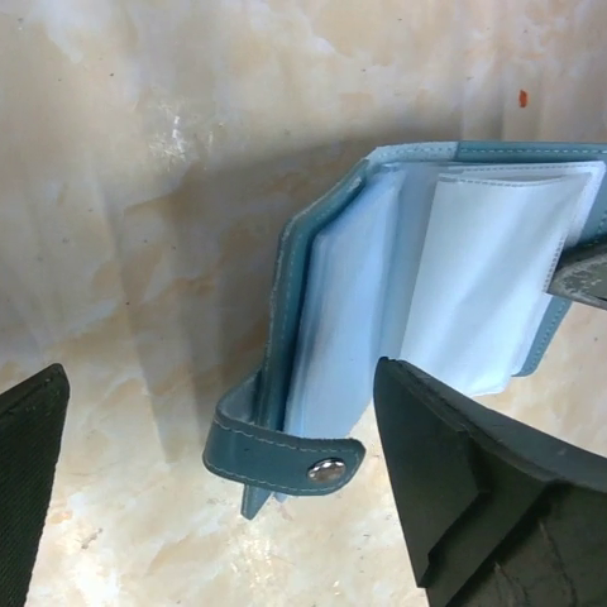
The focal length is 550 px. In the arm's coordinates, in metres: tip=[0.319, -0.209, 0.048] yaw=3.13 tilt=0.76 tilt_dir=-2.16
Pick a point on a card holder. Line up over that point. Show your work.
Card holder: at (419, 256)
Going straight down, the gripper lands at: (181, 340)
Error right in the image ≈ 0.077 m
Error up in the image ≈ 0.026 m
Image right, in the arm's axes = (cos(yaw), sin(yaw)) = (cos(3.13), sin(3.13)) = (-1.000, 0.012)
Image up, in the arm's axes = (-sin(yaw), cos(yaw)) = (-0.012, -1.000)
Move = error right * image right + error up * image up = 0.077 * (-1.000, 0.012) + 0.026 * (-0.012, -1.000) = (-0.077, -0.025) m
Target = tip + move = (0.319, -0.209) + (-0.077, -0.025) = (0.242, -0.234) m
Distance to move = sqrt((-0.077)^2 + (-0.025)^2) = 0.081 m
Already lined up (within 0.02 m)? 0.081 >= 0.02, so no
